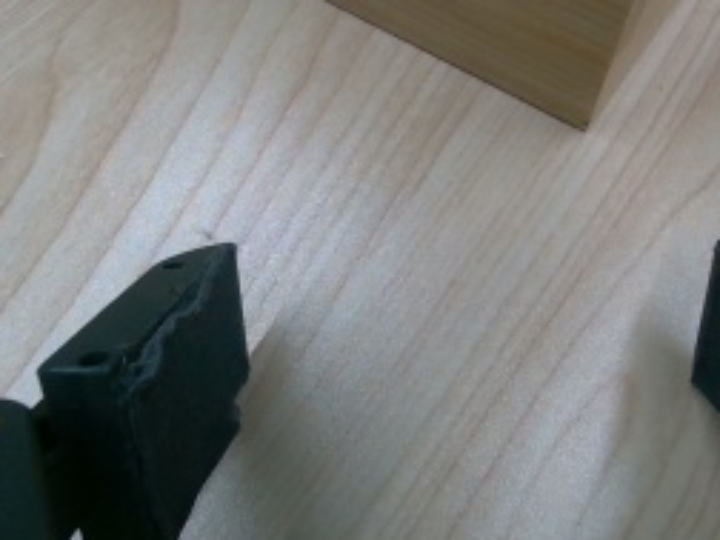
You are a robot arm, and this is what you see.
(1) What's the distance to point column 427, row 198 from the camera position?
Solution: about 11.5 cm
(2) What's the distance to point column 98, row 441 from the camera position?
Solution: about 6.9 cm
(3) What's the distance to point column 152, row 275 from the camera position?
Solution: about 8.8 cm
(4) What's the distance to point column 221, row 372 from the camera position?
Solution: about 8.8 cm
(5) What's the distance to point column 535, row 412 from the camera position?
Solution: about 9.6 cm
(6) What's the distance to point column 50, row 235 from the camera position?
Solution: about 12.0 cm
